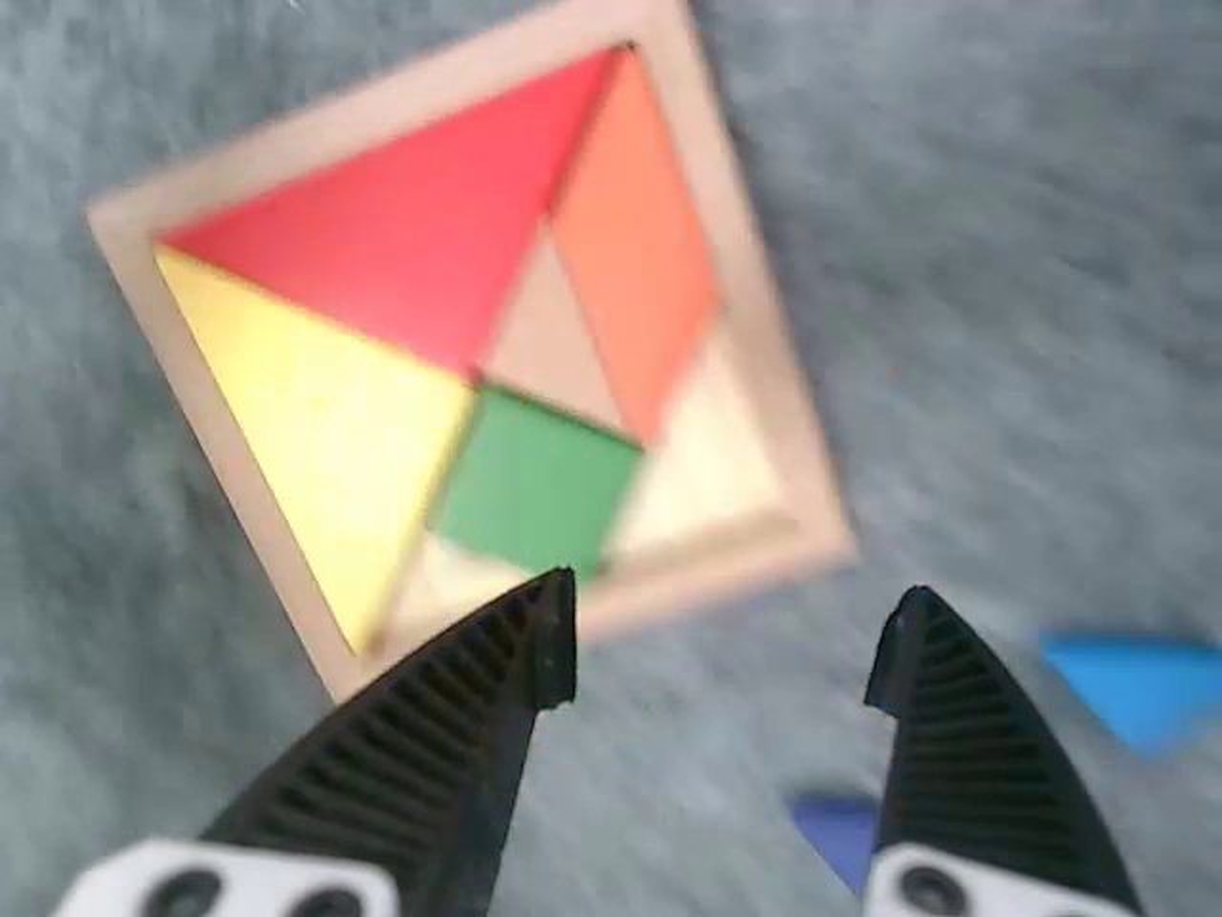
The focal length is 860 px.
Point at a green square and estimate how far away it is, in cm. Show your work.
Location: (537, 488)
Edge pixels: (455, 456), (613, 520)
Apparent span = sqrt((613 - 455)^2 + (520 - 456)^2) = 170 px
Actual span ≈ 3.6 cm
Distance from the camera = focal length * actual span / apparent span = 860 * 3.6 / 170 = 18.2 cm
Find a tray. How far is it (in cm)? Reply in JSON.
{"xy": [762, 344], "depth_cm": 16.9}
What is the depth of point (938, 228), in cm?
16.9
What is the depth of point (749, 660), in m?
0.202
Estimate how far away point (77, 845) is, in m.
0.227
